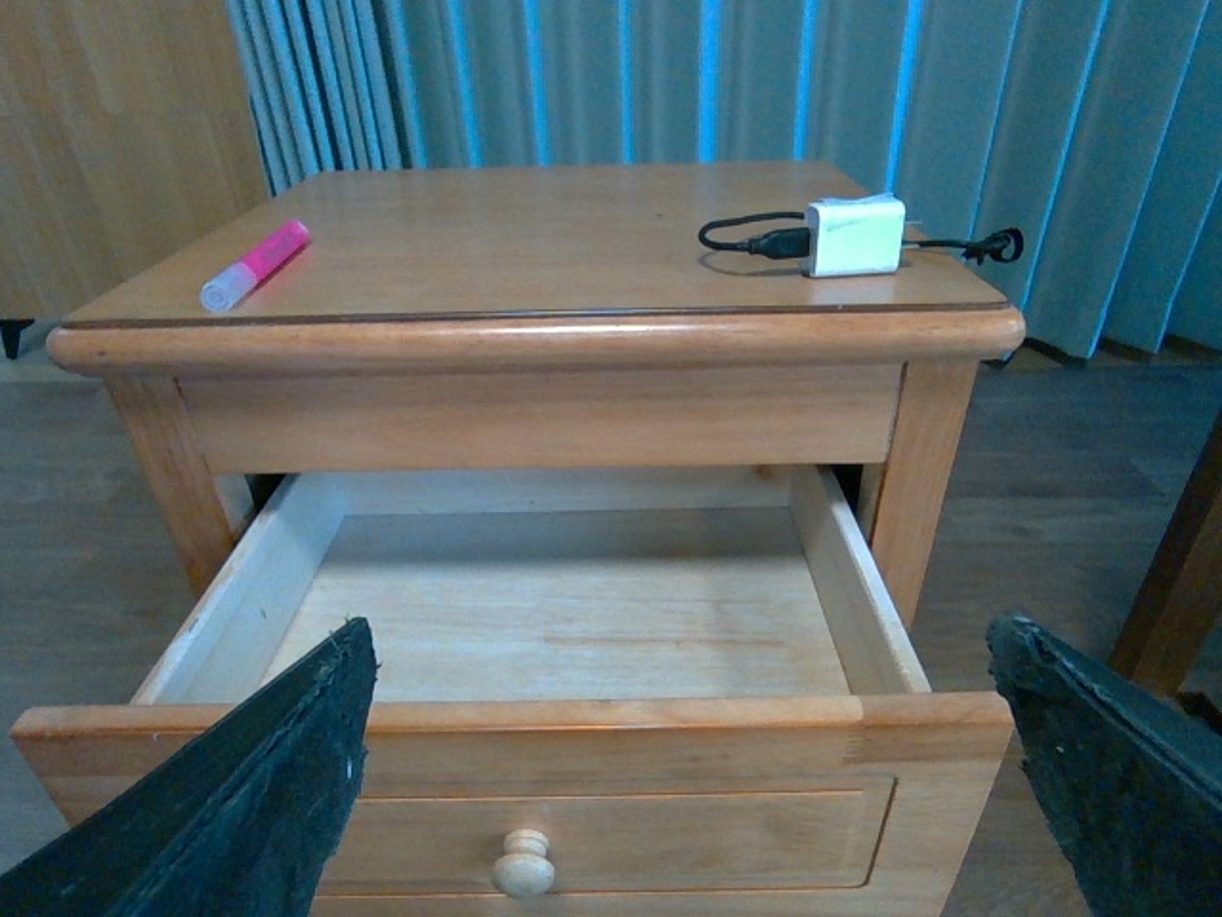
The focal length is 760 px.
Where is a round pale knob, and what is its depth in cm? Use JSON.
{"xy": [524, 874], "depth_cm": 29.2}
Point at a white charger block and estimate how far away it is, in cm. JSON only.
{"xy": [854, 234], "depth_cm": 40.4}
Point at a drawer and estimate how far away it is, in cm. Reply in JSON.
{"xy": [652, 667], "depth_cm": 44.2}
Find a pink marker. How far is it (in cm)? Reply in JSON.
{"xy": [260, 262], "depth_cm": 42.7}
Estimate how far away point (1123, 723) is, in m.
0.076
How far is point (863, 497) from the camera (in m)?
0.452
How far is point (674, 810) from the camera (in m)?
0.301
